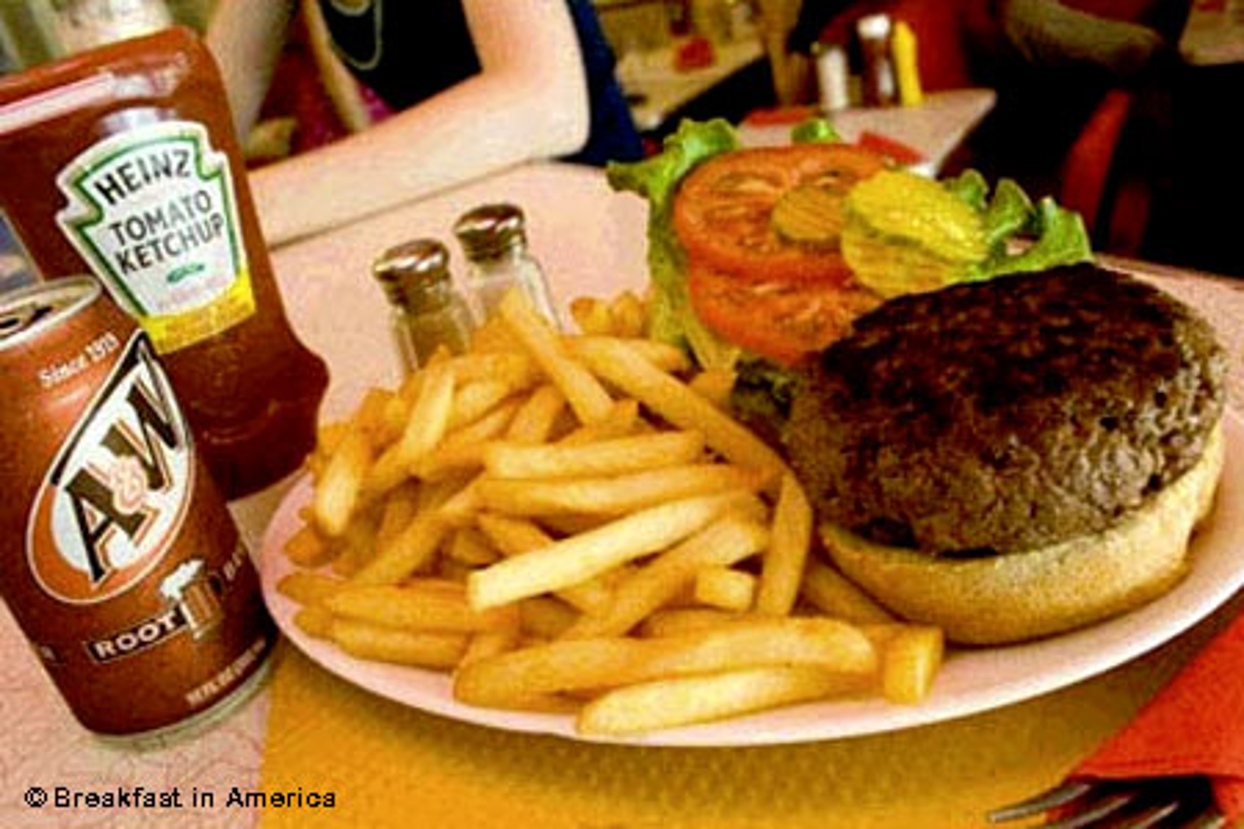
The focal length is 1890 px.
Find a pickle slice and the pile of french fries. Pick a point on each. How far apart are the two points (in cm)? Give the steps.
Pickle slice: at (910, 233), depth ~ 60.3 cm
Pile of french fries: at (584, 537), depth ~ 54.0 cm
Gap across the image ~ 13.8 cm
Depth gap = 60.3 - 54.0 = 6.3 cm
Distance = sqrt(gap across the image**2 + depth gap**2) = sqrt(13.8**2 + 6.3**2) = 15.2 cm
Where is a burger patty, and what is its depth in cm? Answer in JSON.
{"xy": [1004, 410], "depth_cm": 49.3}
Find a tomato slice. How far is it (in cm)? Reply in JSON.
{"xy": [750, 208], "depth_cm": 68.1}
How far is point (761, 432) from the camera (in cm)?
59.2
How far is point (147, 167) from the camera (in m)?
0.63
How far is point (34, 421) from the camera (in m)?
0.53
